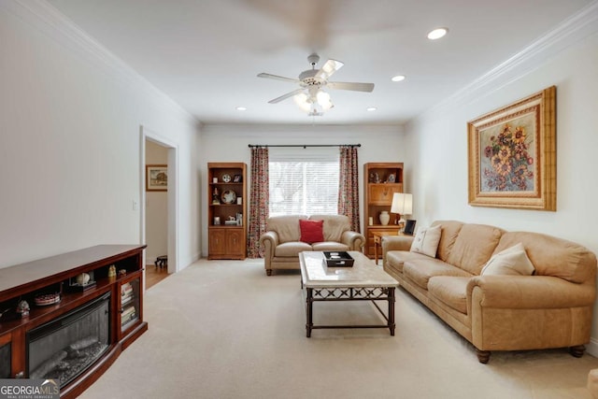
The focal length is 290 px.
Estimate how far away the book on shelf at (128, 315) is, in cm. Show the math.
Endpoints: (120, 320), (136, 311)
Physical size ≈ 15.9 cm
Size in the image = √((136 − 120)² + (320 − 311)²) = 18 px
Distance from the camera = focal length × physical size ÷ size in the image = 290 × 15.9 ÷ 18 = 256.2 cm
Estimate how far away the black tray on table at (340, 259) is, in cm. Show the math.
Endpoints: (324, 259), (354, 259)
Physical size ≈ 32.0 cm
Size in the image = 354 − 324 = 30 px
Distance from the camera = focal length × physical size ÷ size in the image = 290 × 32.0 ÷ 30 = 309.3 cm
